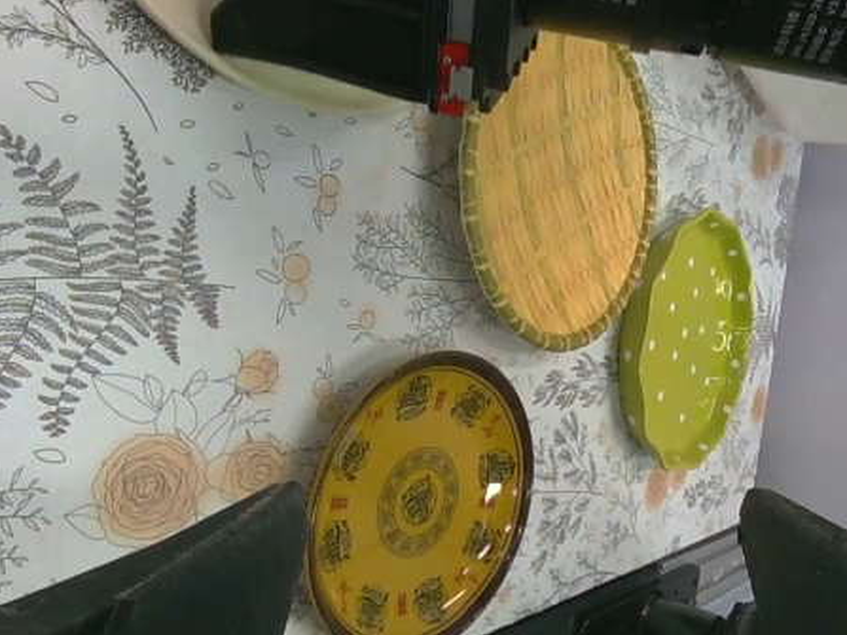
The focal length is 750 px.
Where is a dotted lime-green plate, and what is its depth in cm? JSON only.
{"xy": [684, 332], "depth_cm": 56.5}
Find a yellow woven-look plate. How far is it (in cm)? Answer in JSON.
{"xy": [558, 169], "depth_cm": 40.4}
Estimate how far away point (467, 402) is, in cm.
37.9
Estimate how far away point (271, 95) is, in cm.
26.4
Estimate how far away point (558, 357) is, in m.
0.45
